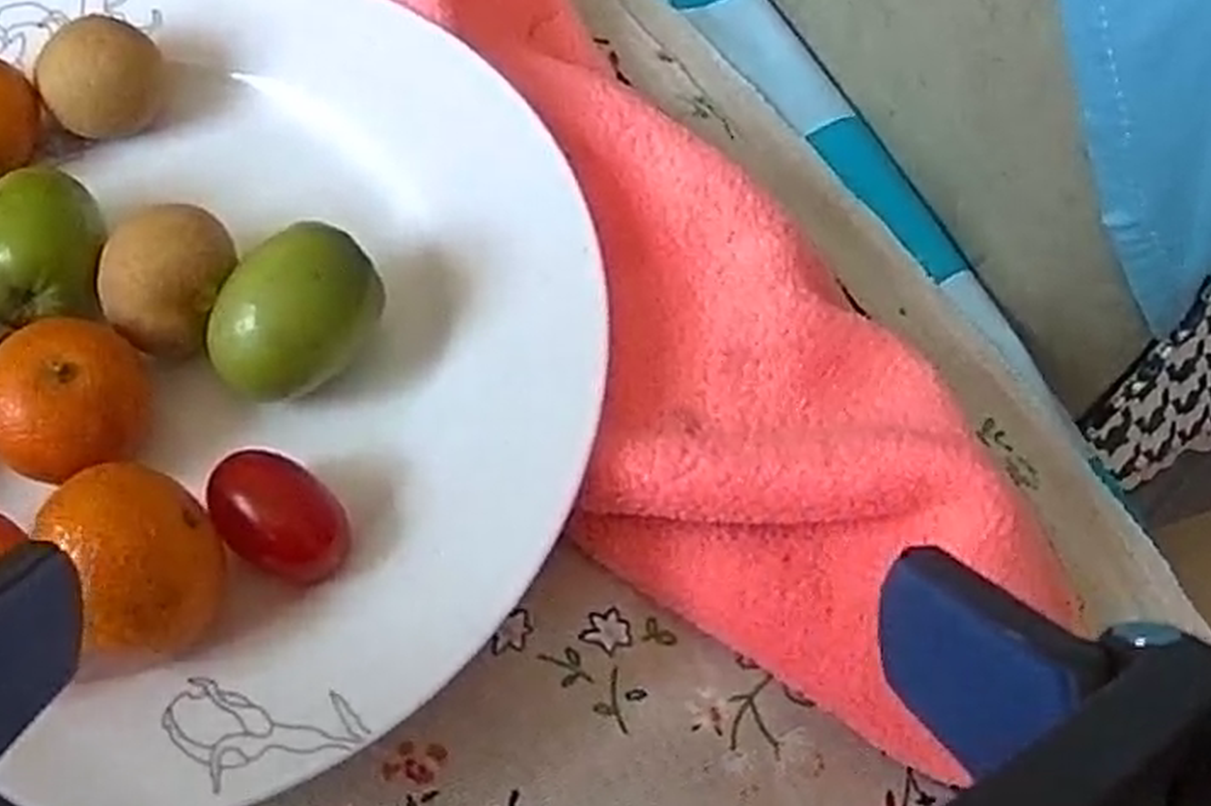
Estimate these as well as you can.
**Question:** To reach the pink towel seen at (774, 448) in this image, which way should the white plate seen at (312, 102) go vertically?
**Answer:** down

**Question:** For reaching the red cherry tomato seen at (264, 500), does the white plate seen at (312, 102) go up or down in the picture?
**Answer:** down

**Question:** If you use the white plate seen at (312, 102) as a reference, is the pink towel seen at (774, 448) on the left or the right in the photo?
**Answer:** right

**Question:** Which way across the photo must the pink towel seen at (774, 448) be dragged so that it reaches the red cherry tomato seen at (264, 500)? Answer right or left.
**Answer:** left

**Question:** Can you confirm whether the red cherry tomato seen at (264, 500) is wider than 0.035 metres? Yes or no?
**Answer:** no

